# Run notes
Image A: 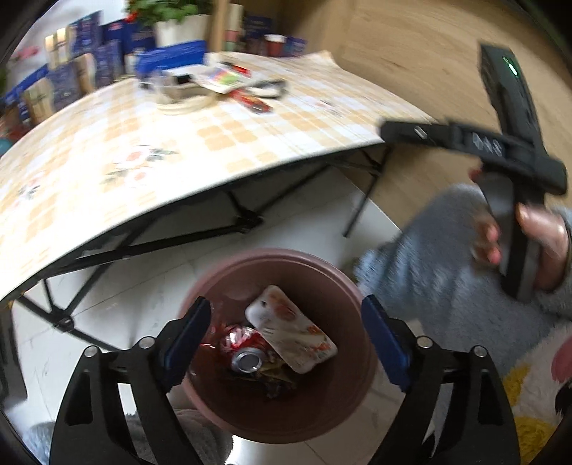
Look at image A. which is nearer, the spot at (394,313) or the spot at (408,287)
spot at (408,287)
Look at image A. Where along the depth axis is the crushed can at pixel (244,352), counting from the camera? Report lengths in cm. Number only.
37.6
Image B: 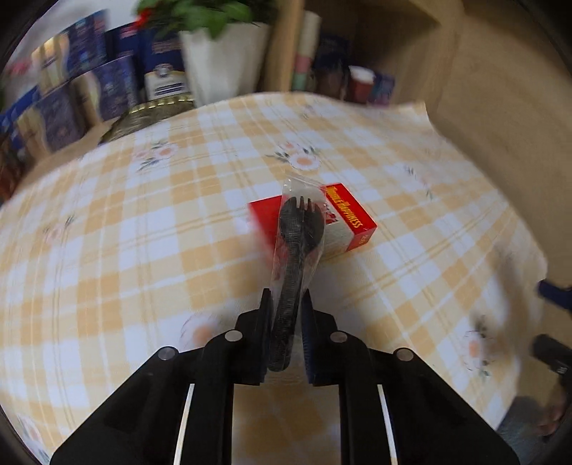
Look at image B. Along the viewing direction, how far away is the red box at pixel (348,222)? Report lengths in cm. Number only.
16.3
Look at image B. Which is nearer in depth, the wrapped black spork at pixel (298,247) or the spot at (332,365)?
spot at (332,365)
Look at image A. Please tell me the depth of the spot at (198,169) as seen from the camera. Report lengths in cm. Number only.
16.2
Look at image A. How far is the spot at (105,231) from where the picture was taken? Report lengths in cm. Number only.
11.6
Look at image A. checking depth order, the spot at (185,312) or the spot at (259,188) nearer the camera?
spot at (185,312)
